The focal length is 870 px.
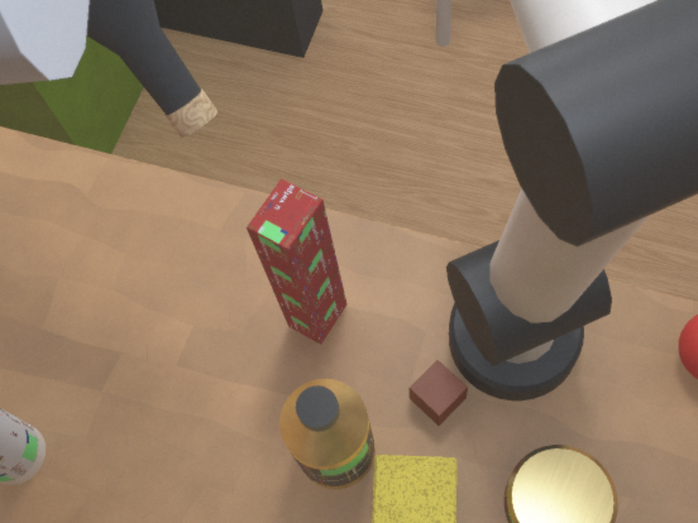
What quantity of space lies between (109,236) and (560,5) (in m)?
0.549

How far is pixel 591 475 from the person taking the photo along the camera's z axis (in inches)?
26.69

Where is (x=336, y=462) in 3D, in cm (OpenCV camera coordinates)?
(-0.9, 14.7, 63.3)

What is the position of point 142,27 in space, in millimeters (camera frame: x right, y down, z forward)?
(-126, -143, 533)

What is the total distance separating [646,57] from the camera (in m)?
0.349

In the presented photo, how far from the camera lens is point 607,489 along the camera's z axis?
673 mm

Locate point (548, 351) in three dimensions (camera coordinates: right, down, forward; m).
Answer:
(0.165, 0.075, 0.722)

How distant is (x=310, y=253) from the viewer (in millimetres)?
637

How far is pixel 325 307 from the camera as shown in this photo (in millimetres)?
735

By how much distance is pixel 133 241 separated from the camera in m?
0.836

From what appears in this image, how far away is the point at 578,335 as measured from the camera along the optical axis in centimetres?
72.5

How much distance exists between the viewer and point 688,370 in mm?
719

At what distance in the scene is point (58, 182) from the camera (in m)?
0.871
